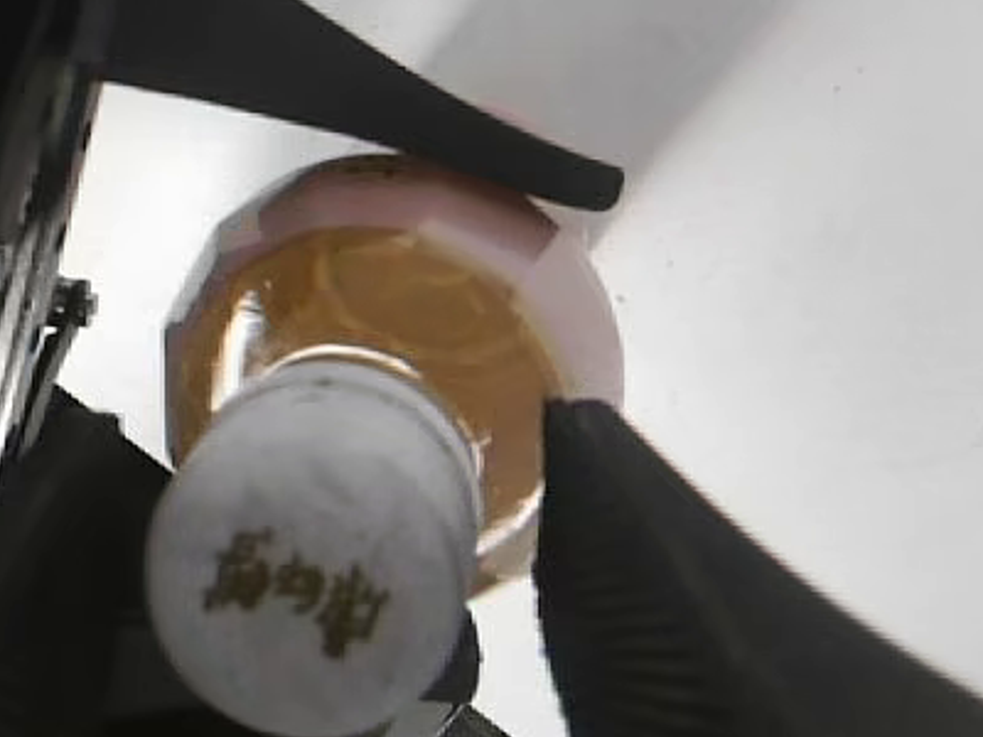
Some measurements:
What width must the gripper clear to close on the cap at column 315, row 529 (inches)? I'd say 1.1 in.
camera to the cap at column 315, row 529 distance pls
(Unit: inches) The depth is 4.0 in.
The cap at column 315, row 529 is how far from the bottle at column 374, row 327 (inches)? Just about 1.7 in.
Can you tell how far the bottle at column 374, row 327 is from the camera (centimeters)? Looks like 14.3 cm.
